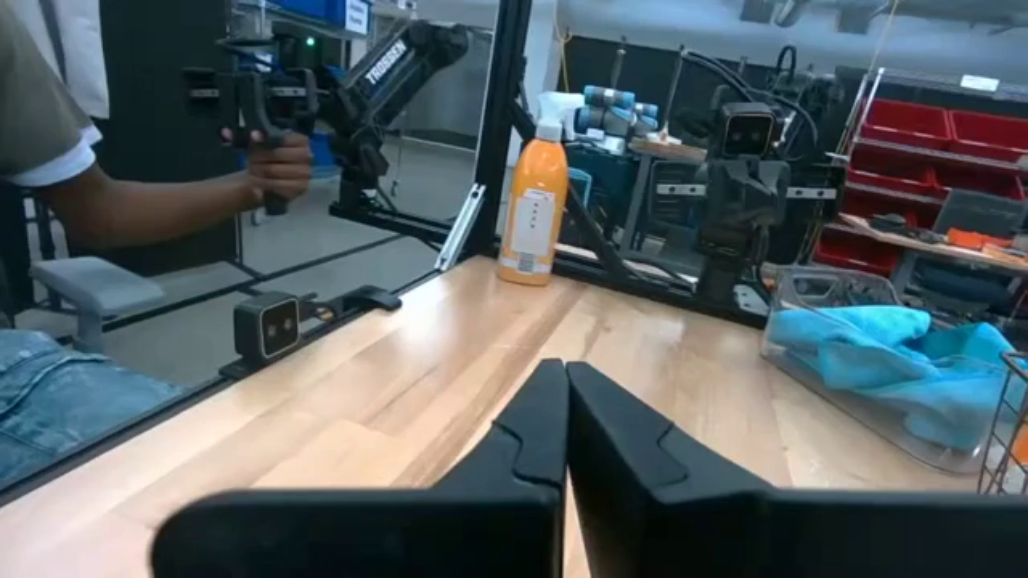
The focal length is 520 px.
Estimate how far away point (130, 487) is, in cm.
28.7
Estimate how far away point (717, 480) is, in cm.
6.1
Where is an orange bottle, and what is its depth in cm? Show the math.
Pixel: (534, 211)
Edge pixels: (522, 283), (556, 94)
Size in the image = √((556 - 522)² + (283 - 94)²) = 192 px
Physical size ≈ 24.7 cm
Distance = focal length · physical size / size in the image = 520 · 24.7 / 192 = 66.9 cm
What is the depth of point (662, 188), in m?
0.530
